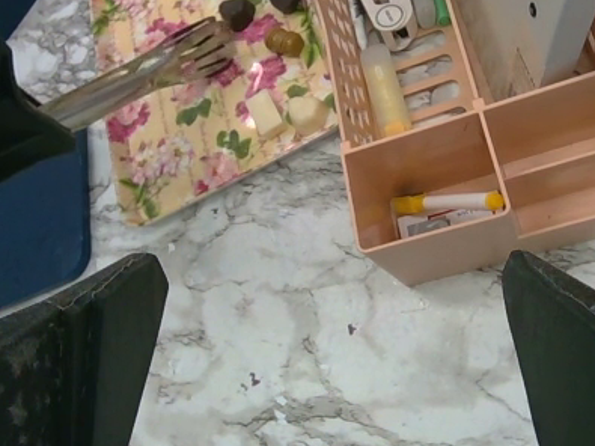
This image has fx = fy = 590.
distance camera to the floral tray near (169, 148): 51.9 centimetres
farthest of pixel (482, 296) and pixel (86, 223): pixel (86, 223)
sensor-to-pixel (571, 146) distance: 35.6 centimetres
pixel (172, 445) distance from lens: 43.5 centimetres
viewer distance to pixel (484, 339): 36.1 centimetres
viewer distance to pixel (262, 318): 43.3 centimetres
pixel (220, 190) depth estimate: 48.5 centimetres
